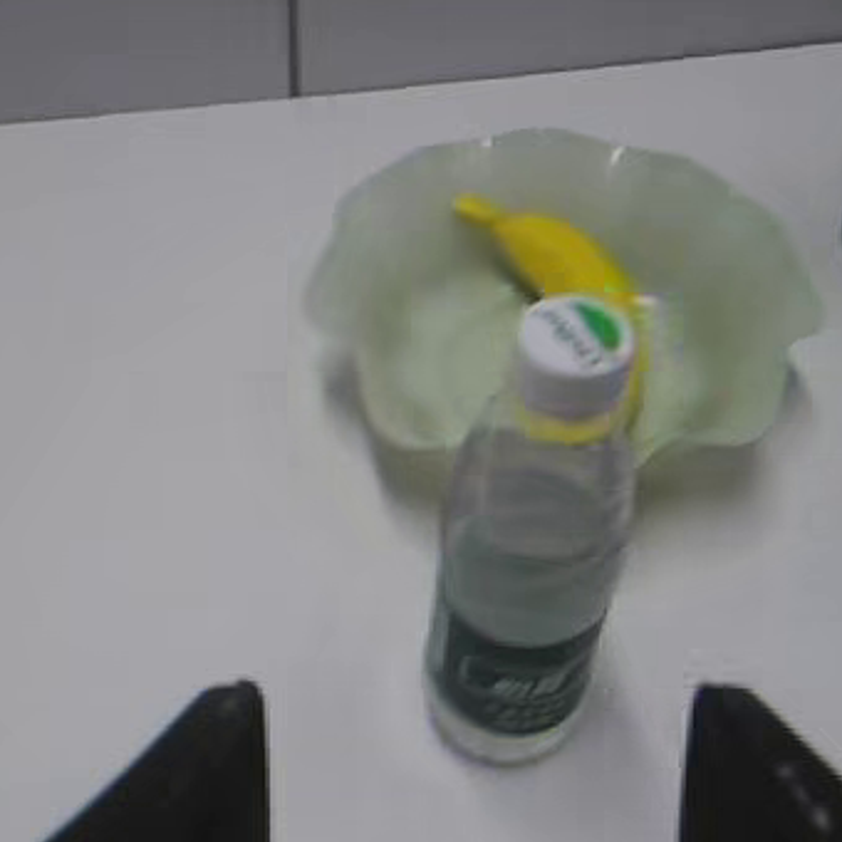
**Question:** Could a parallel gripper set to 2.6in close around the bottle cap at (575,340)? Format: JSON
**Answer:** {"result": true}

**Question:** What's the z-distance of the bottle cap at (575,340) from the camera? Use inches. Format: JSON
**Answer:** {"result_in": 12.1}

